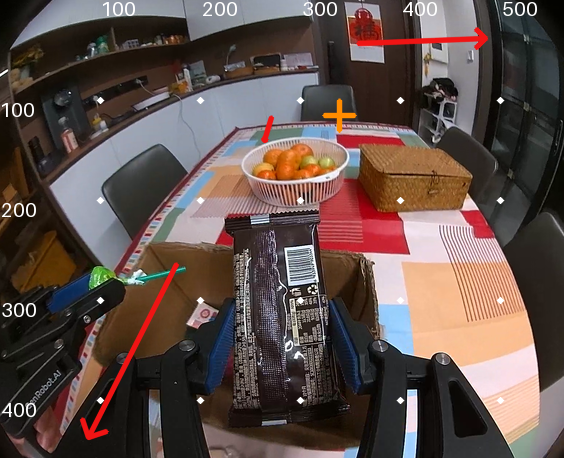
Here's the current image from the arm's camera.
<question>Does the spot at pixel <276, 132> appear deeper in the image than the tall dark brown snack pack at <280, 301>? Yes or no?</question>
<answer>Yes</answer>
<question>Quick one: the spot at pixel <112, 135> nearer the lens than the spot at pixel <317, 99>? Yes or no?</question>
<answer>Yes</answer>
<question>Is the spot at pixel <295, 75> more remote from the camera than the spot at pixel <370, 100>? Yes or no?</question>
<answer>No</answer>
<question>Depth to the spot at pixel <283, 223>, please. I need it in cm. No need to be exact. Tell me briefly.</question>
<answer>Looks like 14 centimeters.</answer>
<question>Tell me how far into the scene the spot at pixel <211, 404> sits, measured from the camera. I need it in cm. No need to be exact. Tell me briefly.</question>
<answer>Around 20 centimeters.</answer>
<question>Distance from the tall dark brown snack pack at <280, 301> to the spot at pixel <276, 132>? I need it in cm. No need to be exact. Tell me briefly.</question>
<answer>Just about 95 centimeters.</answer>
